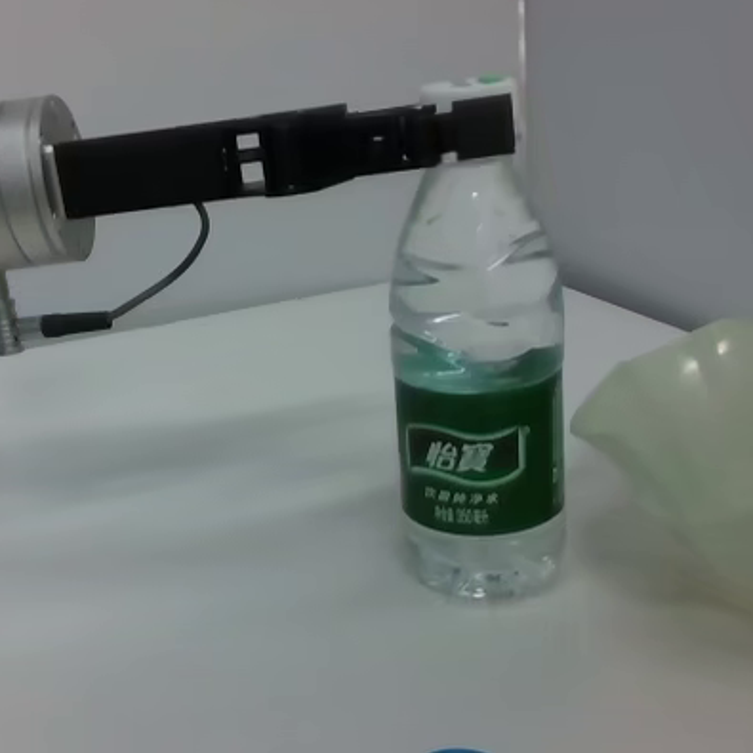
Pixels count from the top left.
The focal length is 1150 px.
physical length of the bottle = 15.3 cm
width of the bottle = 5.5 cm
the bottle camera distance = 37.4 cm
